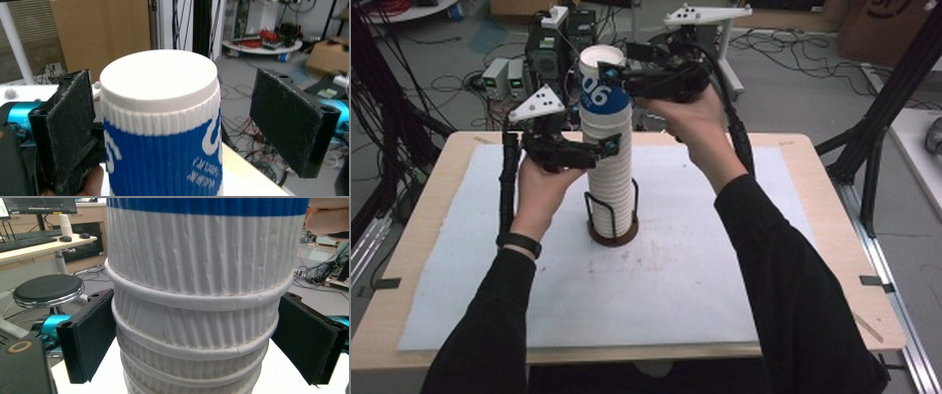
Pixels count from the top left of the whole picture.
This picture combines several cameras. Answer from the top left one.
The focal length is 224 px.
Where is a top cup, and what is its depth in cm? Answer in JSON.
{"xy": [163, 141], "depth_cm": 9.3}
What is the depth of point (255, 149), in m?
1.471
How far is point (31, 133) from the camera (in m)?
0.080
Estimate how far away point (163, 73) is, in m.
0.105
